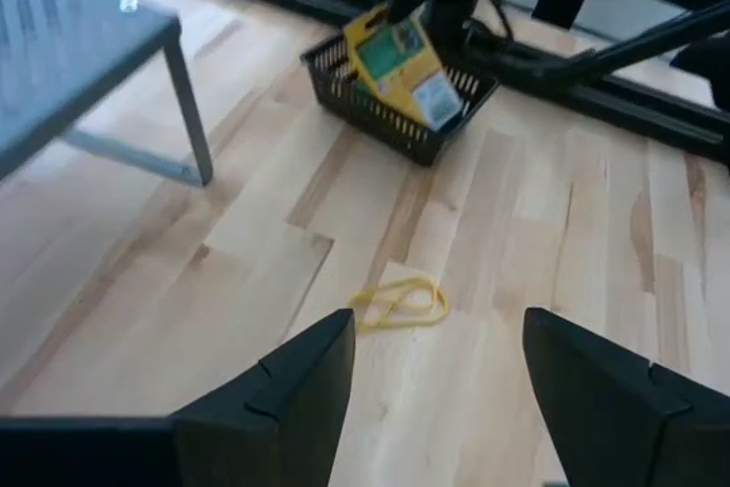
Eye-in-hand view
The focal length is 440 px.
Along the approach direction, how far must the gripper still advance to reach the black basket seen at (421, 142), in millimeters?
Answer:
290 mm.
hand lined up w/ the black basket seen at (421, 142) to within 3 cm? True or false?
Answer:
True.
